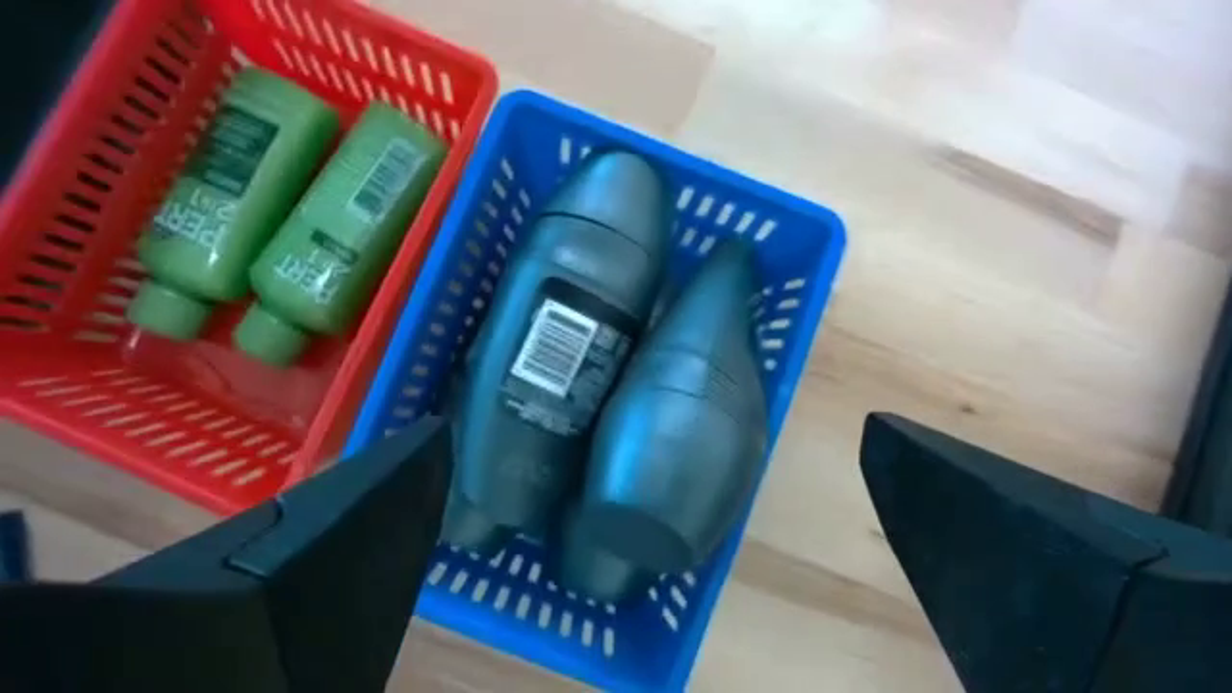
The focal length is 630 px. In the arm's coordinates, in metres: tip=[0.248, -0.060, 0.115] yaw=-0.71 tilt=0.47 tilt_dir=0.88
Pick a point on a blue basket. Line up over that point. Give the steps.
Blue basket: at (622, 647)
Going straight down, the gripper lands at: (662, 445)
Gap right in the picture ≈ -0.009 m
Gap up in the picture ≈ -0.062 m
Picture right, in the arm's axes = (cos(yaw), sin(yaw)) = (cos(-0.71), sin(-0.71)) = (0.758, -0.652)
Picture up, in the arm's axes = (-sin(yaw), cos(yaw)) = (0.652, 0.758)
Move = gap right × picture right + gap up × picture up = -0.009 × (0.758, -0.652) + (-0.062) × (0.652, 0.758) = (-0.047, -0.041) m
New position = tip + move = (0.248, -0.060) + (-0.047, -0.041) = (0.201, -0.101) m
Length of the move = √((-0.047)² + (-0.041)²) = 0.062 m
Lined up already (within 0.02 m)? 0.062 ≥ 0.02, so no
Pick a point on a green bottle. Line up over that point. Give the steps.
Green bottle: at (266, 137)
Going straight down, the gripper lands at: (662, 445)
Gap right in the picture ≈ -0.129 m
Gap up in the picture ≈ 0.100 m
Picture right, in the arm's axes = (cos(yaw), sin(yaw)) = (cos(-0.71), sin(-0.71)) = (0.758, -0.652)
Picture up, in the arm's axes = (-sin(yaw), cos(yaw)) = (0.652, 0.758)
Move = gap right × picture right + gap up × picture up = -0.129 × (0.758, -0.652) + 0.100 × (0.652, 0.758) = (-0.033, 0.160) m
New position = tip + move = (0.248, -0.060) + (-0.033, 0.160) = (0.215, 0.100) m
Length of the move = √((-0.033)² + 0.160²) = 0.163 m
Lined up already (within 0.02 m)? 0.163 ≥ 0.02, so no
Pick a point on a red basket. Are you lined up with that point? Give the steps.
Red basket: at (220, 424)
Going straight down, the gripper lands at: (662, 445)
Gap right in the picture ≈ -0.145 m
Gap up in the picture ≈ 0.003 m
Picture right, in the arm's axes = (cos(yaw), sin(yaw)) = (cos(-0.71), sin(-0.71)) = (0.758, -0.652)
Picture up, in the arm's axes = (-sin(yaw), cos(yaw)) = (0.652, 0.758)
Move = gap right × picture right + gap up × picture up = -0.145 × (0.758, -0.652) + 0.003 × (0.652, 0.758) = (-0.108, 0.097) m
New position = tip + move = (0.248, -0.060) + (-0.108, 0.097) = (0.140, 0.037) m
Length of the move = √((-0.108)² + 0.097²) = 0.145 m
Lined up (within 0.02 m)? 0.145 ≥ 0.02, so no
